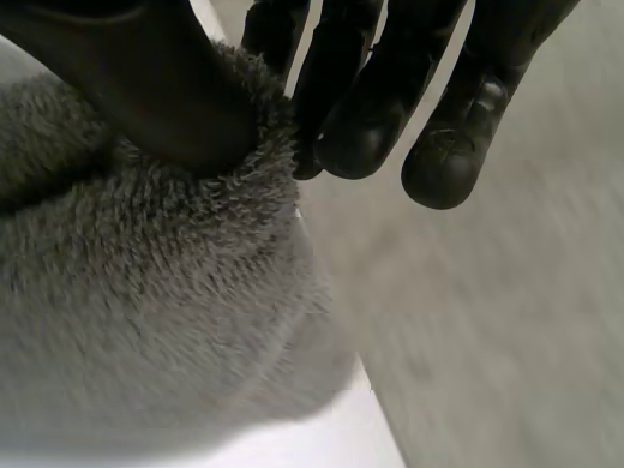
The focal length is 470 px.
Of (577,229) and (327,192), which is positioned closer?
(577,229)

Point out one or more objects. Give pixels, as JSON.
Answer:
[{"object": "fluffy towel", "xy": [115, 288]}]

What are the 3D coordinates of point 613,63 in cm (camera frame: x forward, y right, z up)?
(60.3, 38.2, 21.7)

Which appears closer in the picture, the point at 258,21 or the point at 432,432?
the point at 258,21

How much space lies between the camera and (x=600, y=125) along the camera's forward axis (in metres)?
0.602

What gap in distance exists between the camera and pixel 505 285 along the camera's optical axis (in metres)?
0.624

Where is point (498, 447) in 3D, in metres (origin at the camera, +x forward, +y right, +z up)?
(0.609, 0.232, -0.265)

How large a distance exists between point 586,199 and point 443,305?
0.726ft

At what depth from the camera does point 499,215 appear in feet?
2.086

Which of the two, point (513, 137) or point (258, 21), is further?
point (513, 137)

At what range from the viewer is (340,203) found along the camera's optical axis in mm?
721

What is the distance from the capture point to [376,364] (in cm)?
67.6

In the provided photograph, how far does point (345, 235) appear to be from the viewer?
2.337ft

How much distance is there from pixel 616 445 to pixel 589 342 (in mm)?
115

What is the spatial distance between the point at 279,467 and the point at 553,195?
0.472m

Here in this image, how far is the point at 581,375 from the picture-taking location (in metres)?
0.584

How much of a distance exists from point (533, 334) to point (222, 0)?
2.468ft

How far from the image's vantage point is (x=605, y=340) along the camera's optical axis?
0.579 metres
